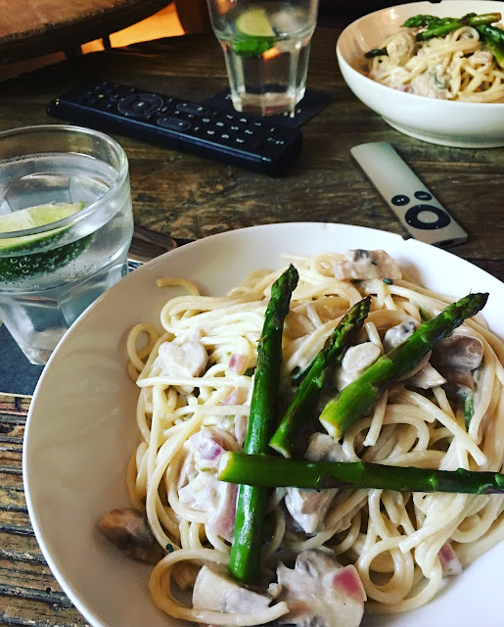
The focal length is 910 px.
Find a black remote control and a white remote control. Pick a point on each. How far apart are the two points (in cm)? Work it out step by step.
Black remote control: pixel (182, 125), depth ≈ 63.6 cm
White remote control: pixel (407, 195), depth ≈ 57.4 cm
Offset in the image plane ≈ 15.8 cm
Depth offset = 63.6 - 57.4 = 6.2 cm
Distance = √(offset in the image plane² + depth offset²) = √(15.8² + 6.2²) = 17.0 cm
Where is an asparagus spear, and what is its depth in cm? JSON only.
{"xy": [261, 430], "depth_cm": 40.6}
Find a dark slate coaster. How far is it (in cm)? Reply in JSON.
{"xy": [295, 121], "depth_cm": 66.9}
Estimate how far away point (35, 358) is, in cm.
48.9
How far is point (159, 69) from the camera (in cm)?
74.6
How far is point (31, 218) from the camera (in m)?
0.46
